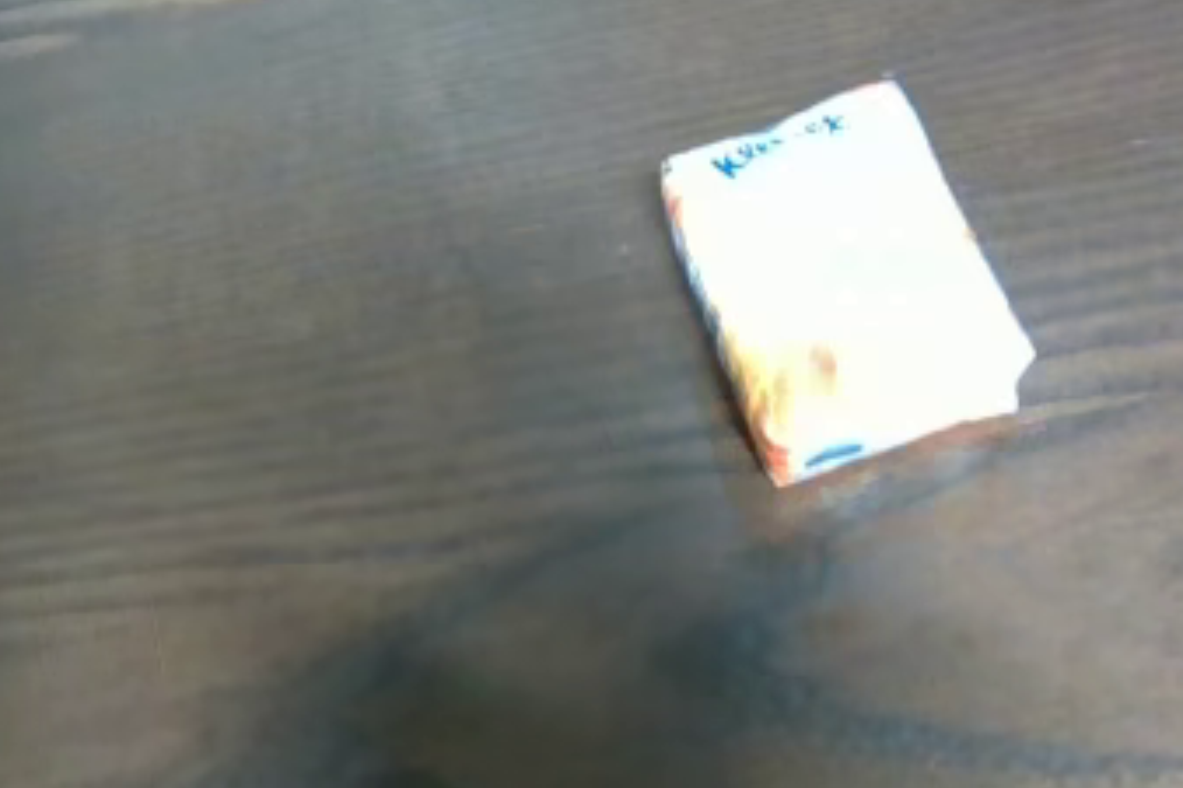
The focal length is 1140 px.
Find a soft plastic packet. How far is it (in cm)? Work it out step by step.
Pixel: (880, 351)
Opposite edges: (786, 120), (910, 440)
Span in the image = sqrt((910 - 786)^2 + (440 - 120)^2) = 343 px
True span ≈ 7.3 cm
Distance from the camera = focal length * true span / span in the image = 1140 * 7.3 / 343 = 24.3 cm
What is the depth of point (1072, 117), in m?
0.262
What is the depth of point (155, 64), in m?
0.313
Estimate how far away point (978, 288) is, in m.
0.226
